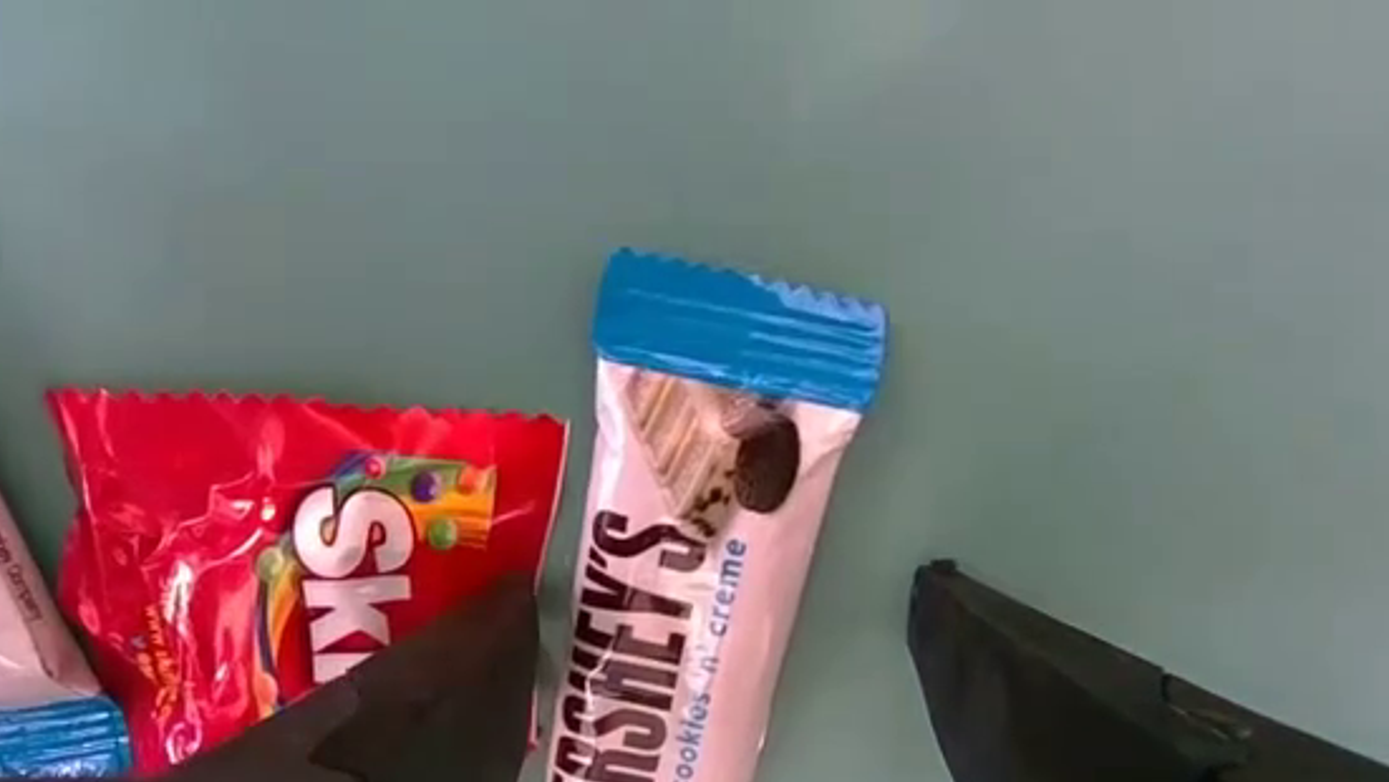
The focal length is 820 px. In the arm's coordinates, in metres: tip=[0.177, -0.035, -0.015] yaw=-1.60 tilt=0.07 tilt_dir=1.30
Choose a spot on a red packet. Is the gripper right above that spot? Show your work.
Red packet: at (291, 525)
Going straight down, the gripper lands at: (730, 604)
Gap right in the image ≈ -0.057 m
Gap up in the image ≈ 0.011 m
Image right, in the arm's axes = (cos(yaw), sin(yaw)) = (cos(-1.60), sin(-1.60)) = (-0.029, -1.000)
Image up, in the arm's axes = (-sin(yaw), cos(yaw)) = (1.000, -0.029)
Move = gap right × image right + gap up × image up = -0.057 × (-0.029, -1.000) + 0.011 × (1.000, -0.029) = (0.013, 0.057) m
Target = tip + move = (0.177, -0.035) + (0.013, 0.057) = (0.190, 0.022) m
Length of the move = √(0.013² + 0.057²) = 0.058 m
Lined up (within 0.02 m)? 0.058 ≥ 0.02, so no
